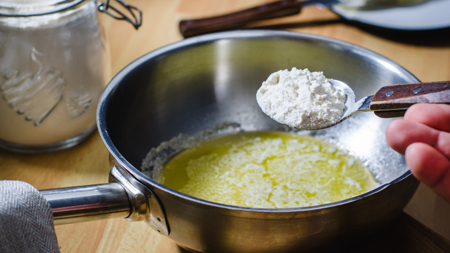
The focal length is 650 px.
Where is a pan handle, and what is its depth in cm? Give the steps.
Position in the image: (108, 201)
Endpoints: (44, 197), (162, 206)
Span in the image = sqrt((162 - 44)^2 + (206 - 197)^2) = 118 px
Physical span ≈ 6.1 cm
Depth = focal length * physical span / span in the image = 650 * 6.1 / 118 = 33.6 cm
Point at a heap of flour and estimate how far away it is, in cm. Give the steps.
Position in the image: (301, 99)
Endpoints: (258, 90), (344, 108)
Span in the image = sqrt((344 - 258)^2 + (108 - 90)^2) = 88 px
Physical span ≈ 5.2 cm
Depth = focal length * physical span / span in the image = 650 * 5.2 / 88 = 38.4 cm
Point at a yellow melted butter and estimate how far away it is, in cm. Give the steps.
Position in the image: (266, 171)
Endpoints: (162, 169), (373, 178)
Span in the image = sqrt((373 - 162)^2 + (178 - 169)^2) = 211 px
Physical span ≈ 14.2 cm
Depth = focal length * physical span / span in the image = 650 * 14.2 / 211 = 43.7 cm
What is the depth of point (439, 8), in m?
0.594
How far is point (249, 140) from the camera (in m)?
0.477
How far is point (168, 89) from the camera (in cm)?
46.9
